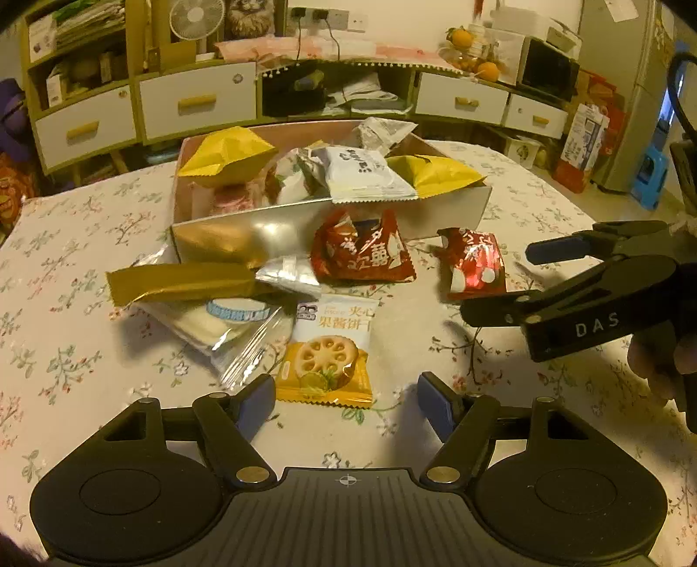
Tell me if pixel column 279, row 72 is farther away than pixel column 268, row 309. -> yes
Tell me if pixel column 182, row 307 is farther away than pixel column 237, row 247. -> no
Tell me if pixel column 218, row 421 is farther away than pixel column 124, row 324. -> no
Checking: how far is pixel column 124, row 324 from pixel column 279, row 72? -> 0.945 meters
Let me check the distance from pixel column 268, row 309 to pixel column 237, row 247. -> 0.054 meters
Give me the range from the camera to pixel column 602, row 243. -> 0.173 meters
